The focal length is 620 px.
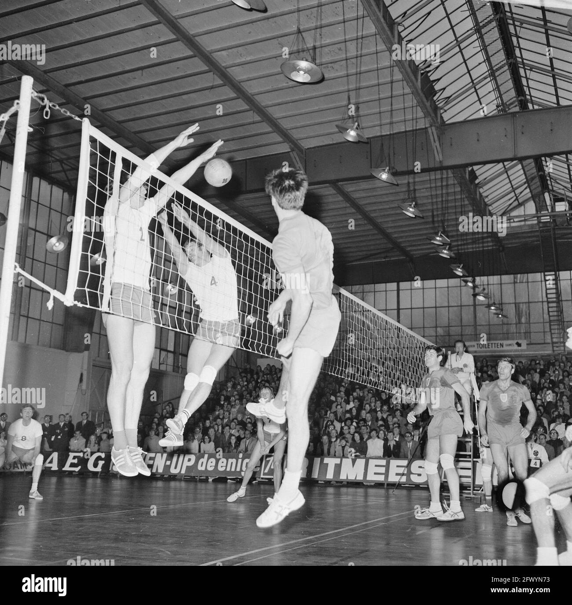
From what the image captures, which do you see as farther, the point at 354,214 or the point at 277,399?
the point at 354,214

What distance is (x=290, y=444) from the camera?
4590 millimetres

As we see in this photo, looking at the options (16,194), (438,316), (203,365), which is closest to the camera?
(16,194)

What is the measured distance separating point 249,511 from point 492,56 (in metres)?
16.4

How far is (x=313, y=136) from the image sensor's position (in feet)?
57.1

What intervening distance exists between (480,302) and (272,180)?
3064 centimetres

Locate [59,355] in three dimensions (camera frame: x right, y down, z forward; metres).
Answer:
(-8.42, 1.99, 23.08)

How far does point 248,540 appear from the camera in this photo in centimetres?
552

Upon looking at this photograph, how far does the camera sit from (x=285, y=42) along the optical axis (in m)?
13.8

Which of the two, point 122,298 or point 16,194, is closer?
point 16,194

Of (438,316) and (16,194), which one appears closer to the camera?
(16,194)

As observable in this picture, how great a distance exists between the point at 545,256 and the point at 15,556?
30.7 meters

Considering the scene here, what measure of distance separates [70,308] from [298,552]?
2079 centimetres

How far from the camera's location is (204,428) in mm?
19672

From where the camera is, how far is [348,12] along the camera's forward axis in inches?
504

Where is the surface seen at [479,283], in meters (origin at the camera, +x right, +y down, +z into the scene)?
(10.17, -1.00, 32.56)

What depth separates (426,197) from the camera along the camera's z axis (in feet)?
75.4

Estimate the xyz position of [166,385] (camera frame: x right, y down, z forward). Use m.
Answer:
(-5.50, 3.78, 28.44)

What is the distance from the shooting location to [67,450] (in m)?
18.2

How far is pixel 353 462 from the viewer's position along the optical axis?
16062 mm

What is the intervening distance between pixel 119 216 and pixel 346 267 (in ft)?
87.3

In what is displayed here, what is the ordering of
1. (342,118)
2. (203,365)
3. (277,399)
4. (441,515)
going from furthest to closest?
1. (342,118)
2. (441,515)
3. (203,365)
4. (277,399)

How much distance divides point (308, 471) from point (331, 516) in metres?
8.54
